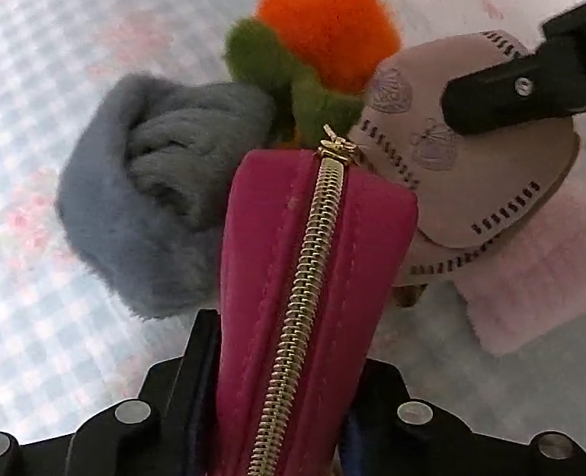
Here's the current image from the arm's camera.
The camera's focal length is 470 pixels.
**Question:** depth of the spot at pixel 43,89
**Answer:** About 180 millimeters.

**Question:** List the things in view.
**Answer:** In view are a magenta zip pouch, a gray fuzzy cloth, an orange and green fuzzy object, a dusty pink stitched item, a light pink cloth, a checked surface and black gripper parts.

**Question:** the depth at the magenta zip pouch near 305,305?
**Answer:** Approximately 77 millimeters.

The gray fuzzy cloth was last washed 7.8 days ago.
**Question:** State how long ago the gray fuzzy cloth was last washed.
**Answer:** The gray fuzzy cloth was last washed 7.8 days ago.

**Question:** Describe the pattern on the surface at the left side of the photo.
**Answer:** It has a pale blue and white check with blurry pink floral patches.

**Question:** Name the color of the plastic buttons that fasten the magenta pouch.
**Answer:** No buttons; it has a gold-toned metal zipper.

